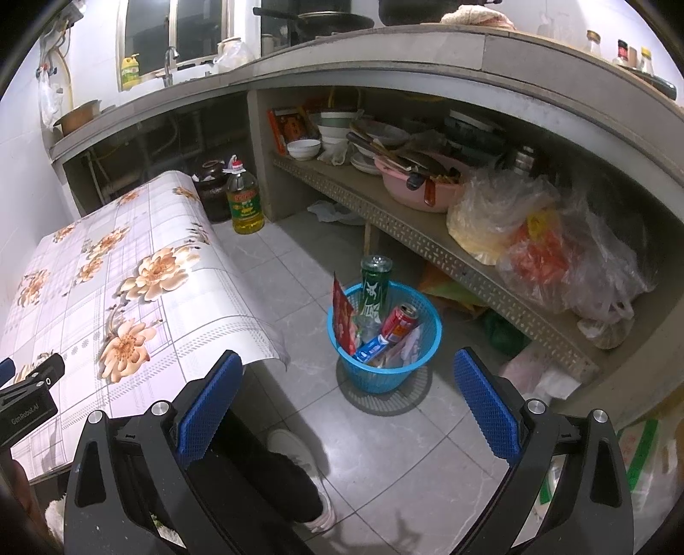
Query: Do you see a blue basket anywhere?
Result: Yes.
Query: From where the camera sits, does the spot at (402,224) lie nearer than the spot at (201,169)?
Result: Yes.
